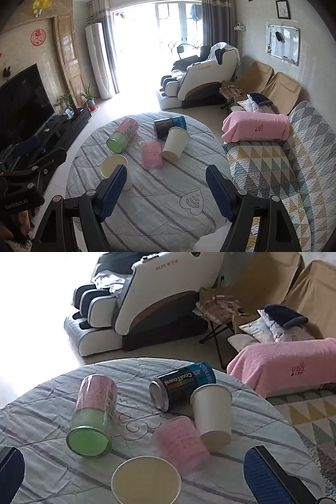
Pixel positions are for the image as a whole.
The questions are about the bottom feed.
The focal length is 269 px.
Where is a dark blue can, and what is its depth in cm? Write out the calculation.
Position in the image: (181, 384)
Opposite edges: (151, 399), (214, 372)
Apparent size = sqrt((214 - 151)**2 + (399 - 372)**2) = 69 px
Physical size ~ 12.2 cm
Depth = focal length * physical size / apparent size = 269 * 12.2 / 69 = 47.6 cm
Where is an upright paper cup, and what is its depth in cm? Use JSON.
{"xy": [145, 494], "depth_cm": 26.7}
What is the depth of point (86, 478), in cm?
34.9
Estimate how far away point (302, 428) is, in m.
0.829
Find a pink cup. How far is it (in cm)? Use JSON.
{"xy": [181, 443], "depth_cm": 34.2}
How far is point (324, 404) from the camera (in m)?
0.934
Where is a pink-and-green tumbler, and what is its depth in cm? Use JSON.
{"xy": [93, 416], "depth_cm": 36.9}
